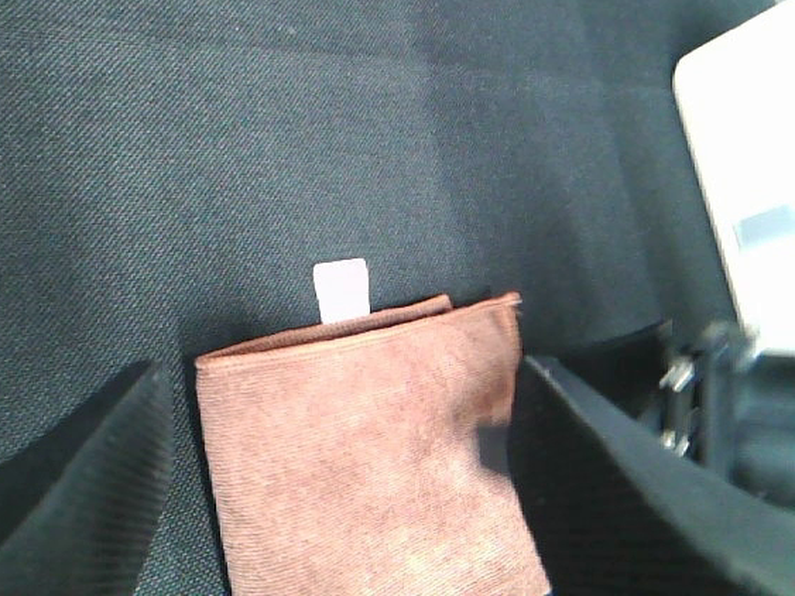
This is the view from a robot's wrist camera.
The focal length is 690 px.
> how much distance between gripper fingers and the towel at column 372, row 471
Give it in millimetres.
194 mm
